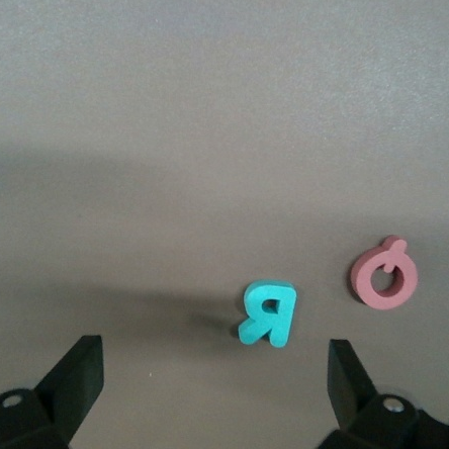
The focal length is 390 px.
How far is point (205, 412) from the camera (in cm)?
21.8
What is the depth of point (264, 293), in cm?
19.8
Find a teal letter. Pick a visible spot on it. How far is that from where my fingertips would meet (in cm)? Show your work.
Where the fingertips would meet: pixel (216, 358), depth ≈ 16.4 cm
Teal letter: pixel (268, 320), depth ≈ 20.0 cm
Forward = object depth - fingertip depth = 20.0 - 16.4 = 3.6 cm
Right of the fingertips ≈ 2.4 cm
Down from the fingertips ≈ -0.6 cm
Straight-line distance = sqrt(forward^2 + right^2 + down^2) = sqrt(3.6^2 + 2.4^2 + (-0.6)^2) = 4.4 cm
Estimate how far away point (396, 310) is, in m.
0.21
